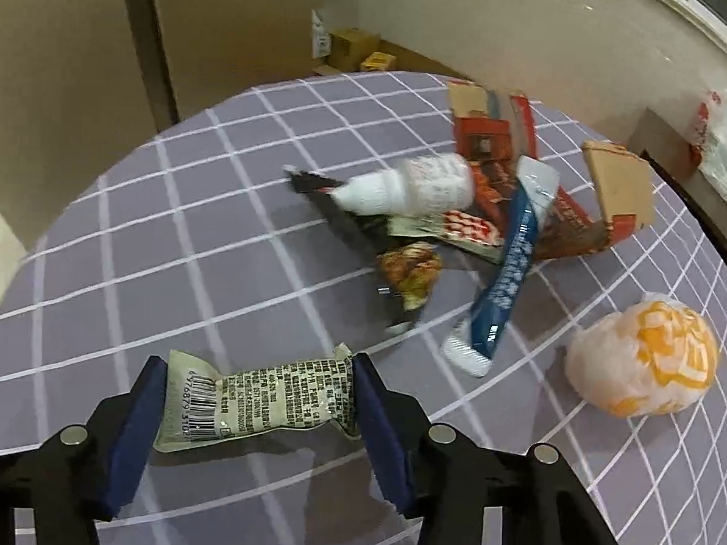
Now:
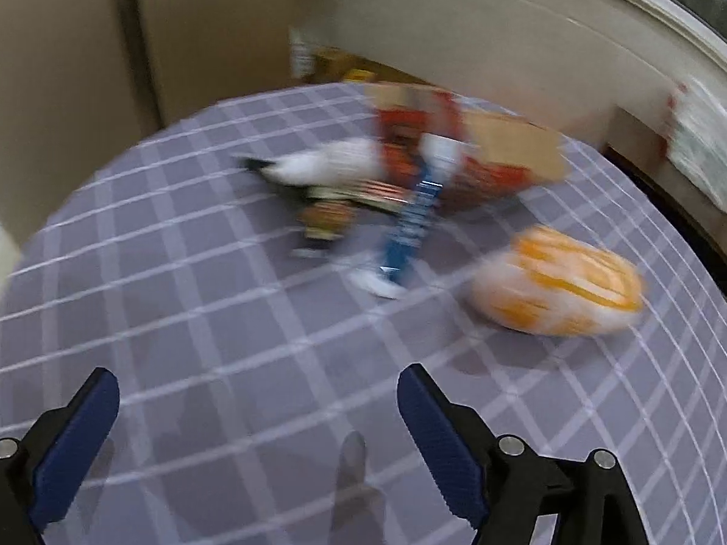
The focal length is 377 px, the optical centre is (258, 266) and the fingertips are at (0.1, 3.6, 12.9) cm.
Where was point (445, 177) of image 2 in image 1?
[543, 217]
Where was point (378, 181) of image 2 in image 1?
[461, 212]
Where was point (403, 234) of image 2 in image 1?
[504, 294]
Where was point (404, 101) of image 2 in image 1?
[485, 107]
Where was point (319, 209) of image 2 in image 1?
[408, 258]
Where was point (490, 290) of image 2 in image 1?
[600, 380]
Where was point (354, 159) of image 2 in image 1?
[442, 184]
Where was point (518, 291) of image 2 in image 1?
[635, 389]
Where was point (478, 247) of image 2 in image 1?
[564, 303]
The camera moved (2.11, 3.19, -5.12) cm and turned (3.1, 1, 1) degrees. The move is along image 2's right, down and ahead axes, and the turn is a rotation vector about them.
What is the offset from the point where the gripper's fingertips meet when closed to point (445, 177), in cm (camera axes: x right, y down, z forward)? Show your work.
In image 1: (543, 217)
Lens distortion: too large to triangulate
Depth by eye ≈ 18.4 cm
Right of the camera ≈ 10.2 cm
Down from the camera ≈ -4.9 cm
From the fingertips = (right, down, depth) − fingertips = (10.2, -4.9, 18.4) − (0.1, 3.6, 12.9) = (10.1, -8.5, 5.5) cm
Is that point where the fingertips would close? no
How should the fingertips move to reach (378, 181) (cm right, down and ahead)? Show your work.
In image 1: (461, 212)
Lens distortion: too large to triangulate
Depth by eye ≈ 20.5 cm
Right of the camera ≈ 6.8 cm
Down from the camera ≈ -4.9 cm
From the fingertips = (right, down, depth) − fingertips = (6.8, -4.9, 20.5) − (0.1, 3.6, 12.9) = (6.7, -8.5, 7.6) cm
Is that point where the fingertips would close? no
